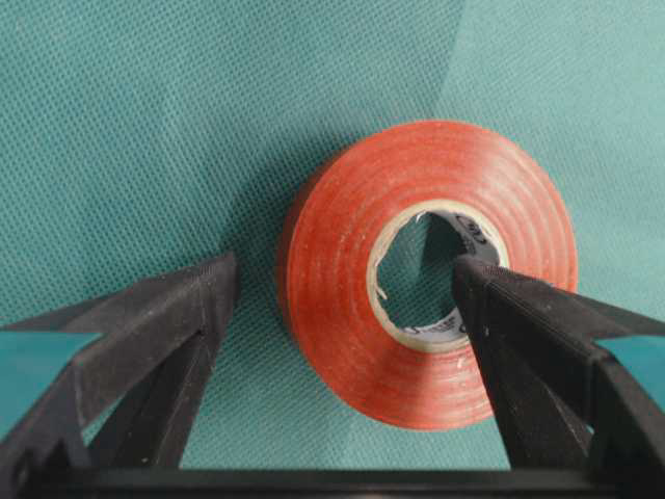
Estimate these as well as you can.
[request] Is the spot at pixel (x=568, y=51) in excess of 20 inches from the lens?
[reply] no
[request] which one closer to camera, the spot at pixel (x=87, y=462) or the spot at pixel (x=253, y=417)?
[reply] the spot at pixel (x=87, y=462)
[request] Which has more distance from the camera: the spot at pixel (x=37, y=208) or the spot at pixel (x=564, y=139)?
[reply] the spot at pixel (x=564, y=139)
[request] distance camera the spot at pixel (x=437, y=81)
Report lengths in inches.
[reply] about 6.7 inches
